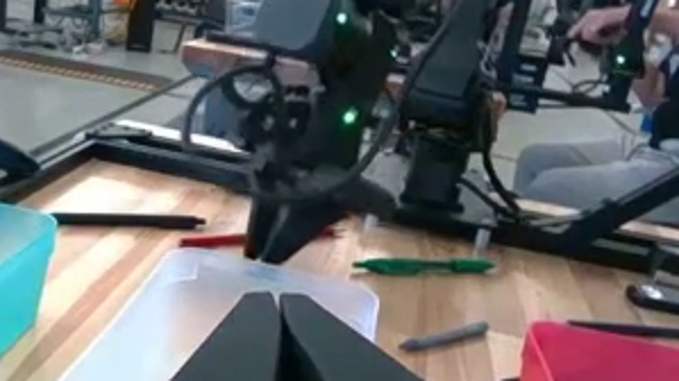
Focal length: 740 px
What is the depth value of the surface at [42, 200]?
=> About 25.9 in
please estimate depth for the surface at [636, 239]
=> About 31.6 in
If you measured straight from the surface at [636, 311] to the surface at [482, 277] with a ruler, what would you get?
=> About 5.2 in
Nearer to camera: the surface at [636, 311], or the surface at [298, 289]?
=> The surface at [298, 289]
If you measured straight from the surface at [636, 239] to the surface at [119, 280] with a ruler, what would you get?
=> About 21.0 in
